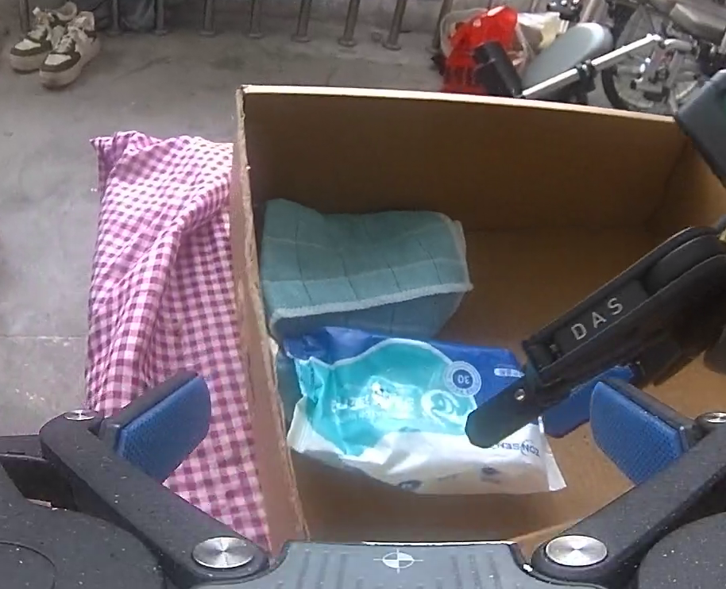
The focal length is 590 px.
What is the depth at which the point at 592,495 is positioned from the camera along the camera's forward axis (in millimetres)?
282

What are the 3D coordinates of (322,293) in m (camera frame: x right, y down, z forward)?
(-0.022, -0.001, 0.325)

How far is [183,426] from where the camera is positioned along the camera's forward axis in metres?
0.12

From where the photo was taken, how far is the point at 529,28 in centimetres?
146.6

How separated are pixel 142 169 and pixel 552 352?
0.34 meters

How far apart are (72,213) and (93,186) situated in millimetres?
83

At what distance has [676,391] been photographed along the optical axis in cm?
37.4

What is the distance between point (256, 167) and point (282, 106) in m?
0.04

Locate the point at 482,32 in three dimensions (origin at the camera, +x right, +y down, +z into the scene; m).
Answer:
(0.293, -0.649, 1.359)

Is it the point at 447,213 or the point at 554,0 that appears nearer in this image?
the point at 447,213

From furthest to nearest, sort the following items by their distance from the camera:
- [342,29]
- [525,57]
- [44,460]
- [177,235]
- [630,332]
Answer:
[342,29] → [525,57] → [177,235] → [630,332] → [44,460]

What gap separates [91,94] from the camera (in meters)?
1.30

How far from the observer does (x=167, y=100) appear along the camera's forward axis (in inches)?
52.30

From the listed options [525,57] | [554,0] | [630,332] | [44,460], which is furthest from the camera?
[525,57]

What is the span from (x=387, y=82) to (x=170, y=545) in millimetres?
1634

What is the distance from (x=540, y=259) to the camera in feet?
1.44

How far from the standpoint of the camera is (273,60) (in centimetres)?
154.6

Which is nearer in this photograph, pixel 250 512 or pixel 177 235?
pixel 250 512

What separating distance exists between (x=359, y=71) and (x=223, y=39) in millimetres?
414

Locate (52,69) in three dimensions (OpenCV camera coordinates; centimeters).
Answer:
(-78.7, -54.0, 126.8)

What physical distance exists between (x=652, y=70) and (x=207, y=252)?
1.04 meters

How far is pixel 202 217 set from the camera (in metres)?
0.38

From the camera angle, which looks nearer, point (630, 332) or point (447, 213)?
point (630, 332)
